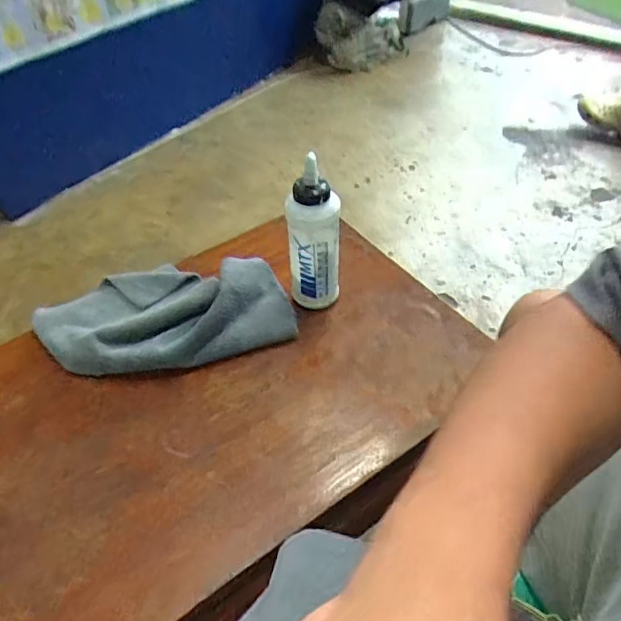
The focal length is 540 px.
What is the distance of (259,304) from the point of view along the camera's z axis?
0.640 meters

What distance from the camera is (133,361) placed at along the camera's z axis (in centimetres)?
60.0

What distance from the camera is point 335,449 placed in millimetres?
539

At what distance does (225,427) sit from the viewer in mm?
561

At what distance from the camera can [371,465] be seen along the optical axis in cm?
52.7

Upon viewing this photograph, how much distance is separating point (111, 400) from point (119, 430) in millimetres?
39

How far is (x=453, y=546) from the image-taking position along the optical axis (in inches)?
8.54

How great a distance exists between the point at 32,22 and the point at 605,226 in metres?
1.657

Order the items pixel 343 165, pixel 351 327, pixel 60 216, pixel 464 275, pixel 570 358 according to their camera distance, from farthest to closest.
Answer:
pixel 343 165 → pixel 60 216 → pixel 464 275 → pixel 351 327 → pixel 570 358

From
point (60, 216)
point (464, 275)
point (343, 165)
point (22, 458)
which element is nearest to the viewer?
point (22, 458)

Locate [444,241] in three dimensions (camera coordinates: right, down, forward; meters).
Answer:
(0.365, -0.188, 1.459)

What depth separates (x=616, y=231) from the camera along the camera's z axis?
154.2 centimetres

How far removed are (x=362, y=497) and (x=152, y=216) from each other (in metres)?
1.218

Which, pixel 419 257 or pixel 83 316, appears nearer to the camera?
pixel 83 316

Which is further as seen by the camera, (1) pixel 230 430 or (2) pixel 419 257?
(2) pixel 419 257

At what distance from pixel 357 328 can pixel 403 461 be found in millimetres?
171

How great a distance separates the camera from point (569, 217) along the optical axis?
1576 mm

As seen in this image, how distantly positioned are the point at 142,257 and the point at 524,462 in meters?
1.354

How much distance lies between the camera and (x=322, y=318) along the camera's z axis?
655 millimetres

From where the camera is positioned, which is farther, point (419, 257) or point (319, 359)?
point (419, 257)

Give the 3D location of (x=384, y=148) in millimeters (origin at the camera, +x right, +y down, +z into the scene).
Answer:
(239, -525, 1740)

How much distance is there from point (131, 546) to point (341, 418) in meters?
0.232

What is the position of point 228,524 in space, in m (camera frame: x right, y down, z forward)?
(-0.076, 0.199, 0.497)
